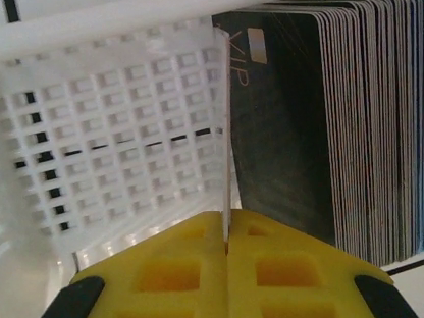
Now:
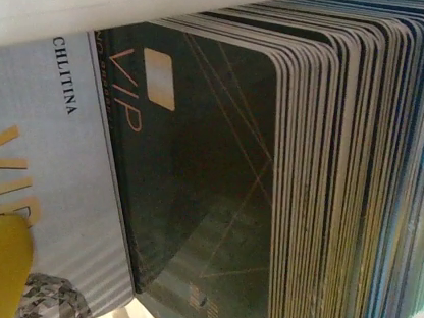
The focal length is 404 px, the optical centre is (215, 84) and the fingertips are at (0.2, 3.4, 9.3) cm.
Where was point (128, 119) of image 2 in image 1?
[239, 78]
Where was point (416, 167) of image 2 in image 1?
out of view
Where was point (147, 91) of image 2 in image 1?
[250, 55]
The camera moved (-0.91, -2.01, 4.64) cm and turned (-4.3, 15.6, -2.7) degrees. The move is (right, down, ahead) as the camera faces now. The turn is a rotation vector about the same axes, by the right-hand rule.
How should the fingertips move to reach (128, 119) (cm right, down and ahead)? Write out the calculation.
In image 1: (239, 78)
Lens distortion: small
With the camera's turn undone = (239, 78) rotated by (4.3, -15.6, 2.7) degrees = (129, 45)
Shift in y = 45 − 119 = -74 px
Pixels from centre = 45 − 84 = -39 px
Depth = (focal length × move down − pixels from centre × move ahead) ÷ shift = (404 × (-2.01) − (-39) × 4.64) ÷ (-74) = (-812.04 − (-180.96)) ÷ (-74) = -631.08 ÷ (-74) = 8.5 cm
Right of the camera = (x − centre x) × depth ÷ focal length = (128 − 215) × 8.5 ÷ 404 = -1.8 cm
Down from the camera = (y − centre y) × depth ÷ focal length = (119 − 84) × 8.5 ÷ 404 = 0.7 cm
Offset = (right, down, depth) − fingertips = (-1.8, 0.7, 8.5) − (0.2, 3.4, 9.3) = (-2.0, -2.7, -0.8) cm
Between the fingers? no
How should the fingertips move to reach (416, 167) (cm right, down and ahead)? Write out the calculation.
In image 1: out of view, so can't triangulate
Depth ≈ 7.9 cm
Right of the camera = (x − centre x) × depth ÷ focal length = (416 − 215) × 7.9 ÷ 404 = 3.9 cm
Down from the camera = (y − centre y) × depth ÷ focal length = (167 − 84) × 7.9 ÷ 404 = 1.6 cm
Offset = (right, down, depth) − fingertips = (3.9, 1.6, 7.9) − (0.2, 3.4, 9.3) = (3.7, -1.8, -1.4) cm
Between the fingers? no
